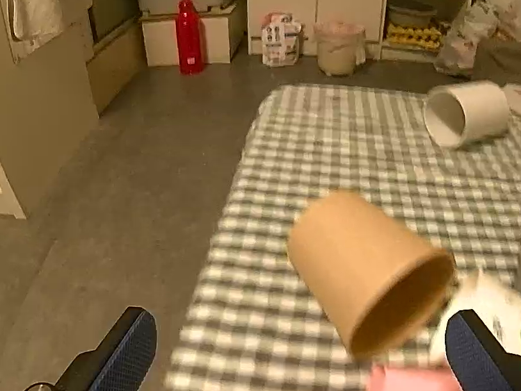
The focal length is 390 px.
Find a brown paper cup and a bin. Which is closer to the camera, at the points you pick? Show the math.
Brown paper cup: pixel (366, 272), depth: about 21.1 cm
Bin: pixel (339, 48), depth: about 171.3 cm
Comparison: 21.1 < 171.3
Closer to the camera: brown paper cup
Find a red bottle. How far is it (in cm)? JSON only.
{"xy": [189, 34], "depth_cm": 173.5}
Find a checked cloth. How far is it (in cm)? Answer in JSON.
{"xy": [288, 163], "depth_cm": 41.6}
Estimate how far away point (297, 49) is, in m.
1.910
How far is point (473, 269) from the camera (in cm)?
31.0
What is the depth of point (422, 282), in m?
0.263
